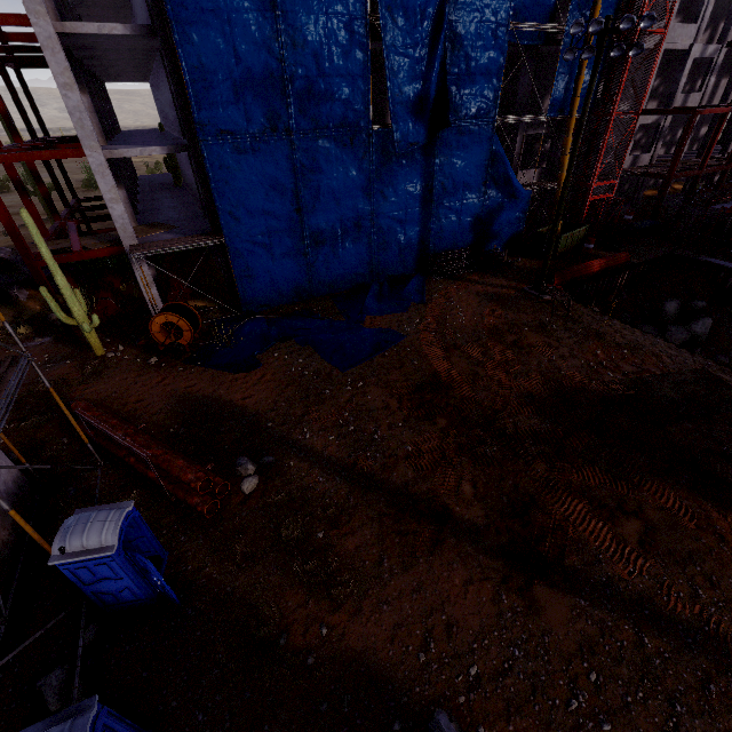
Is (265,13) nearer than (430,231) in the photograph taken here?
Yes

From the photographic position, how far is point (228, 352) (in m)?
16.6

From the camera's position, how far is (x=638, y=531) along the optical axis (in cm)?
930

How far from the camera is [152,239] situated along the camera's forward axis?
18.5 meters

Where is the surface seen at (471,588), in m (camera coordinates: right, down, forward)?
(2.39, 5.03, 8.27)

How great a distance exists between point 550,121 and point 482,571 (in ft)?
84.1

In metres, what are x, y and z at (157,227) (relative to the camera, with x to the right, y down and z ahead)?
(-11.30, -7.52, 19.81)

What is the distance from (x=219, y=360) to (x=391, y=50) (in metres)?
15.8

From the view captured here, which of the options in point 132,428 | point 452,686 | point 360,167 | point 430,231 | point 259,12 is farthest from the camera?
point 430,231

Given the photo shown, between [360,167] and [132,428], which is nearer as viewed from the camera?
[132,428]

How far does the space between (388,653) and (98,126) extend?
79.2 feet

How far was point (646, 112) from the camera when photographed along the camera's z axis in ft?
90.0

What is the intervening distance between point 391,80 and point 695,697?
73.3 feet

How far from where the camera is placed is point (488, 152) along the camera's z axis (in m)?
21.5

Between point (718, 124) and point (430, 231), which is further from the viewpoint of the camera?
point (718, 124)

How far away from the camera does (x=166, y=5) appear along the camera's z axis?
12750 mm

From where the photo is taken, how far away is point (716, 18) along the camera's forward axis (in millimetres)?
31891

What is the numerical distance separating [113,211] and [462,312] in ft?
55.9

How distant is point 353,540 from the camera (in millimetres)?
9289

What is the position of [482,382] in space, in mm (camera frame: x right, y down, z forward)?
(4567, 652, 14398)

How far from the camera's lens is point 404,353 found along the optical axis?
1612 centimetres

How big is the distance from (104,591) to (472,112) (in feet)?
81.5

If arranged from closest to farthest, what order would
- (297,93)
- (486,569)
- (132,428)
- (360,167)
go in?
1. (486,569)
2. (132,428)
3. (297,93)
4. (360,167)
